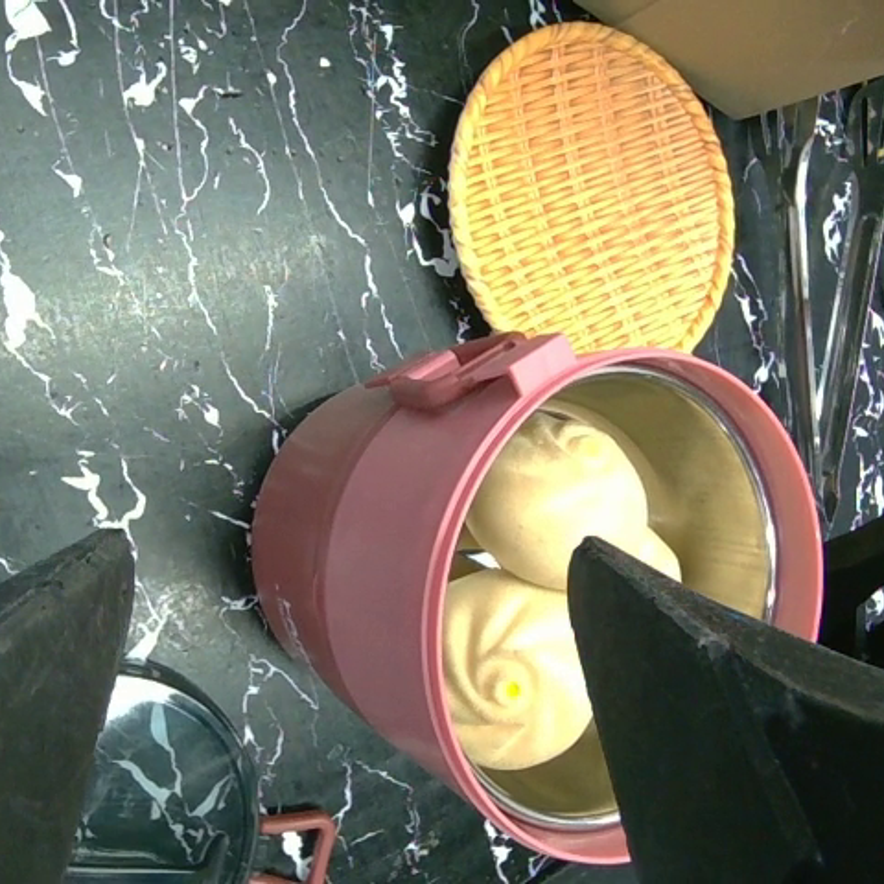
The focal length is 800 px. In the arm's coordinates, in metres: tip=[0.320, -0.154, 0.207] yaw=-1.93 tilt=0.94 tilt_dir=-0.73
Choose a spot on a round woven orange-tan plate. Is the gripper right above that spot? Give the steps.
Round woven orange-tan plate: at (588, 164)
Where the gripper would land: (141, 483)
Offset right in the picture ≈ 0.218 m
Offset up in the picture ≈ 0.157 m
Picture right, in the arm's axes = (cos(yaw), sin(yaw)) = (cos(-1.93), sin(-1.93)) = (-0.352, -0.936)
Picture up, in the arm's axes = (-sin(yaw), cos(yaw)) = (0.936, -0.352)
Move = offset right · picture right + offset up · picture up = 0.218 · (-0.352, -0.936) + 0.157 · (0.936, -0.352) = (0.070, -0.259) m
Goal = tip + move = (0.320, -0.154) + (0.070, -0.259) = (0.390, -0.413) m
Length of the move = √(0.070² + (-0.259)²) = 0.268 m
Lined up (within 0.02 m)? 0.268 ≥ 0.02, so no
